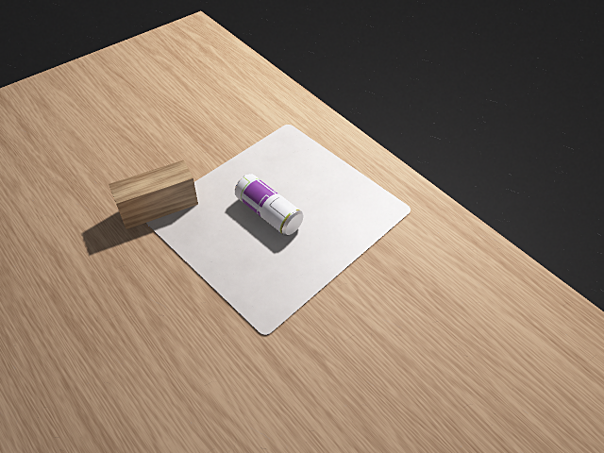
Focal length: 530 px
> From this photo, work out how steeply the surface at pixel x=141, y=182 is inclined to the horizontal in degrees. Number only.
0
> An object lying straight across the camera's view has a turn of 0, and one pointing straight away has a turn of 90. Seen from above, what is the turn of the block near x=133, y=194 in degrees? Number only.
27
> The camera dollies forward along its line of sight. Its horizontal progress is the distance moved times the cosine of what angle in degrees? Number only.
52
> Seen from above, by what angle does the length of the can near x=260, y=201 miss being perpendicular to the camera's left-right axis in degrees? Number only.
48
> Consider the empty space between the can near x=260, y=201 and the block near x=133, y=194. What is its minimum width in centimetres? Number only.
7.0
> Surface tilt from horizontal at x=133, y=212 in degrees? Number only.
90
